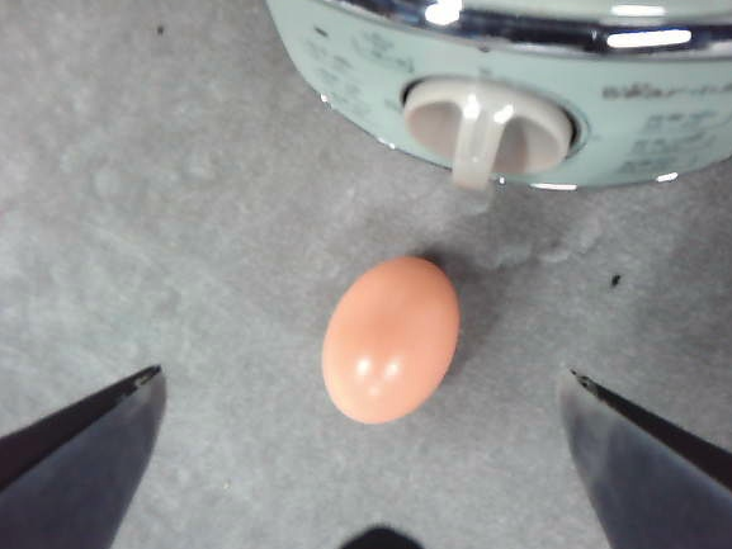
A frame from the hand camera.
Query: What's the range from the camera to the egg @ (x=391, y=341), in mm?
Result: about 181 mm
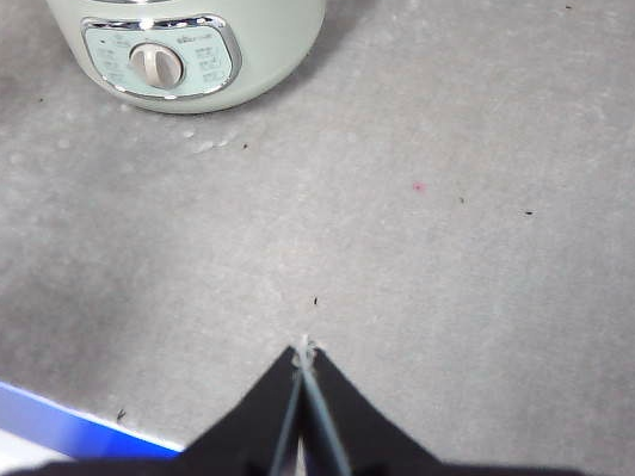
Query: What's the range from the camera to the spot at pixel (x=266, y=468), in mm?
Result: about 75 mm
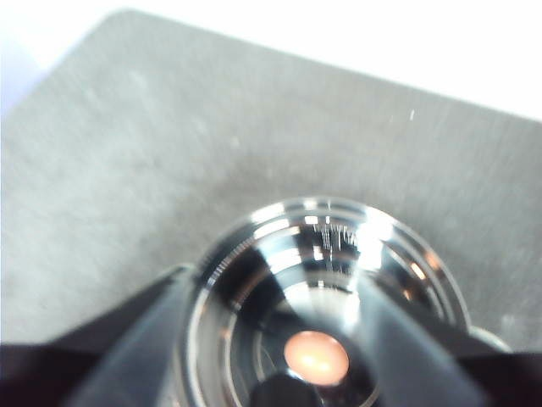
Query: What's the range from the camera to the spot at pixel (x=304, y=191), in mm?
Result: about 517 mm
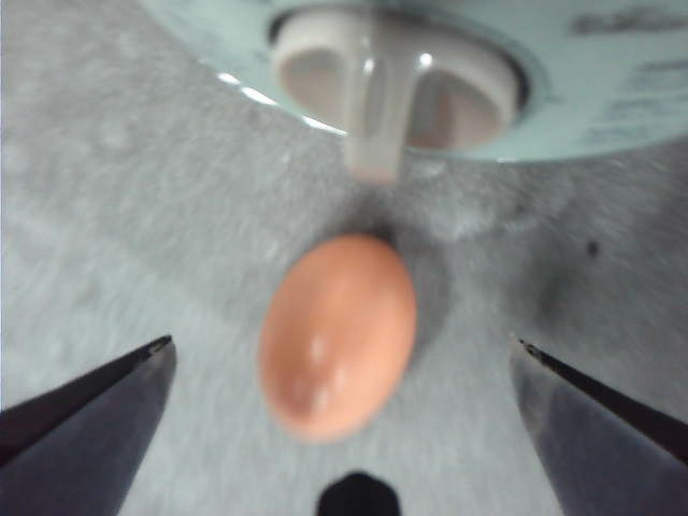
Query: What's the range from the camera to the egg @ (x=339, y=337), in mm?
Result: about 127 mm
